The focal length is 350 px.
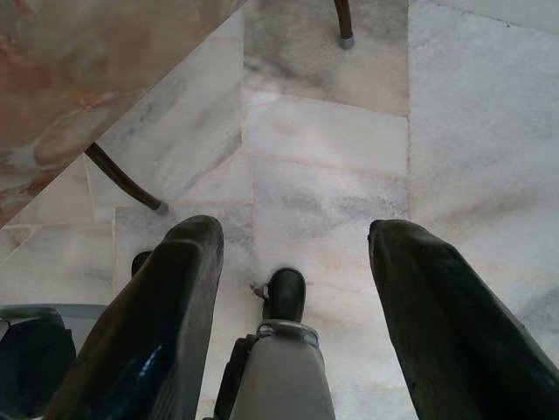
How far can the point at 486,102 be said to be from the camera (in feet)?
2.222

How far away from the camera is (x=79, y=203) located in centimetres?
67.8

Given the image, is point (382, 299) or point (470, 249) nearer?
point (382, 299)

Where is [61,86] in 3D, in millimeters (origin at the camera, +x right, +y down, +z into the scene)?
(-214, -118, 346)

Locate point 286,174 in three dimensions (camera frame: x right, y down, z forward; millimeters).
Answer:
(14, -61, 674)

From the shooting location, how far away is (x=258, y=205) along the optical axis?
0.672 metres

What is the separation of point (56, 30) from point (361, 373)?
2.194 ft

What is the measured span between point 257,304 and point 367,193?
0.294 m

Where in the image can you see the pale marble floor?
[332, 158]

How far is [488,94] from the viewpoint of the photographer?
67.7cm

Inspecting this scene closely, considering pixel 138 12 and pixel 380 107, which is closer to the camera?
pixel 138 12

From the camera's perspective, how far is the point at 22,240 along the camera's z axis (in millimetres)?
681

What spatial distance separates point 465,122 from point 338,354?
1.644 feet

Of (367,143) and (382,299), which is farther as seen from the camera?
(367,143)

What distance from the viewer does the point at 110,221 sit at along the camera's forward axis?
2.222 feet

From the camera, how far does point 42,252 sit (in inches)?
26.82

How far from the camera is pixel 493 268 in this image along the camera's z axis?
65.6 centimetres

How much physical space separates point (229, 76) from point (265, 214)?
0.275 m
